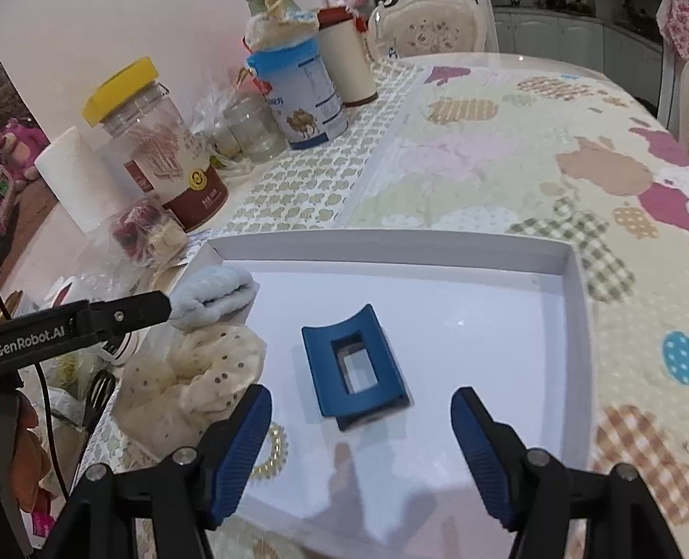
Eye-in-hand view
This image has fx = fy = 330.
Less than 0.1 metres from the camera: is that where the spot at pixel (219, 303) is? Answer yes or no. no
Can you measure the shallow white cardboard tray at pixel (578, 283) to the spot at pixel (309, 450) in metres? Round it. 0.20
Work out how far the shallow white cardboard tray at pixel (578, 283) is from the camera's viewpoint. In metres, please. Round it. 0.17
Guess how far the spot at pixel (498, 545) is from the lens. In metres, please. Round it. 0.11
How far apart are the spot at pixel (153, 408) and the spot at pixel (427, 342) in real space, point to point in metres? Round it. 0.21
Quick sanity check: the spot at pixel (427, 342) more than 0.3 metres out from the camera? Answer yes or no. no
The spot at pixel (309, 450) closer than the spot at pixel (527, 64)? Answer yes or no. yes
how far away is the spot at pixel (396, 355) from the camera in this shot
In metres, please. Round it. 0.21
